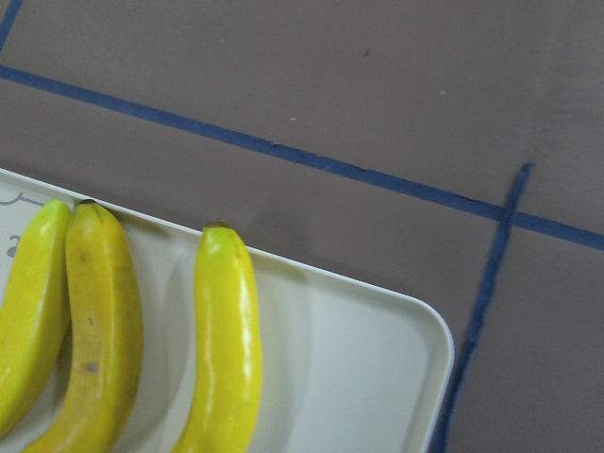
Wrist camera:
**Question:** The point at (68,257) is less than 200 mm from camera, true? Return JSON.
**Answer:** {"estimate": false}

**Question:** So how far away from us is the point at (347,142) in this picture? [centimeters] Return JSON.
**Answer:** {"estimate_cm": 30.7}

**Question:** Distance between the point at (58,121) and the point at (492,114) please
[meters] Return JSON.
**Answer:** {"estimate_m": 0.314}

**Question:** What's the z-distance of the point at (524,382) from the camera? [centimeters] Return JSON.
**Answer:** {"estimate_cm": 27.5}

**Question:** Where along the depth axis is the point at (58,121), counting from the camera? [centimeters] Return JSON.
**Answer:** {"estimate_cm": 32.8}

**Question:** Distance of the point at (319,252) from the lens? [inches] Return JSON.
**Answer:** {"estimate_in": 11.7}

